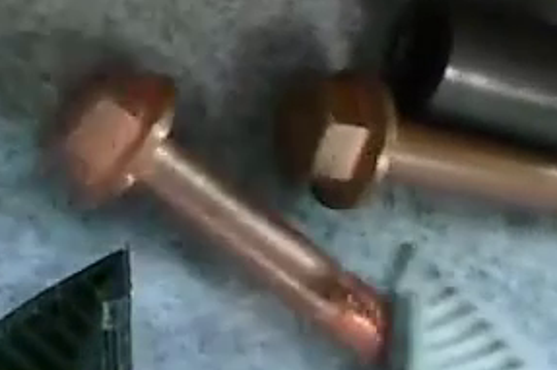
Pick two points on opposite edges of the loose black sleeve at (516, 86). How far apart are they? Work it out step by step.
Real span ≈ 1.7 cm
Edge pixels: (504, 138), (533, 16)
Apparent span = √((533 - 504)² + (138 - 16)²) = 125 px
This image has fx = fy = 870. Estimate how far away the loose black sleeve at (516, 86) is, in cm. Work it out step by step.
Distance from the camera = focal length × real span / apparent span = 870 × 1.7 / 125 = 11.8 cm
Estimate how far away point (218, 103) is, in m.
0.12
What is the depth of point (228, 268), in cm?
12.5
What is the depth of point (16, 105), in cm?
11.5
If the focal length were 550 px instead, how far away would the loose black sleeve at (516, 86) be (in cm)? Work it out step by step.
Distance from the camera = focal length × real span / apparent span = 550 × 1.7 / 125 = 7.5 cm
